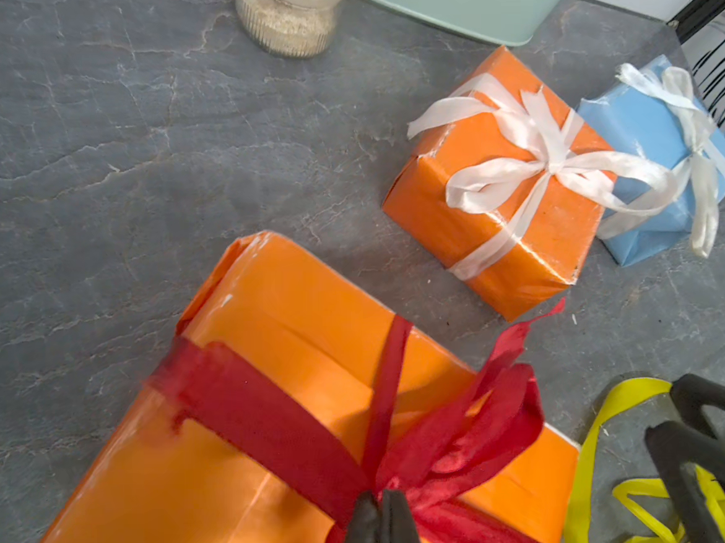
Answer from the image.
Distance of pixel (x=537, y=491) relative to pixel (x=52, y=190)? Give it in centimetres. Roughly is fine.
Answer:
roughly 31cm
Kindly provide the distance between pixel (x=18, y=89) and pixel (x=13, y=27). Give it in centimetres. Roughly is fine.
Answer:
Somewhere around 5cm.
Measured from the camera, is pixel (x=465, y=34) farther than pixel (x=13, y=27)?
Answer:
yes
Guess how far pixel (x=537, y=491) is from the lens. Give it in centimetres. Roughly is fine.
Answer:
Roughly 19cm from the viewpoint.
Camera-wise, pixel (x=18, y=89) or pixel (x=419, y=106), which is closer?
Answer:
Pixel (x=18, y=89), by the look of it.
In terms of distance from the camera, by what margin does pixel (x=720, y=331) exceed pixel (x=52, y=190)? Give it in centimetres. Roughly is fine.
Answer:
16cm behind.
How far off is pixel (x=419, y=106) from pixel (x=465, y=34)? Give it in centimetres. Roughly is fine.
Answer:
About 9cm, straight-line.
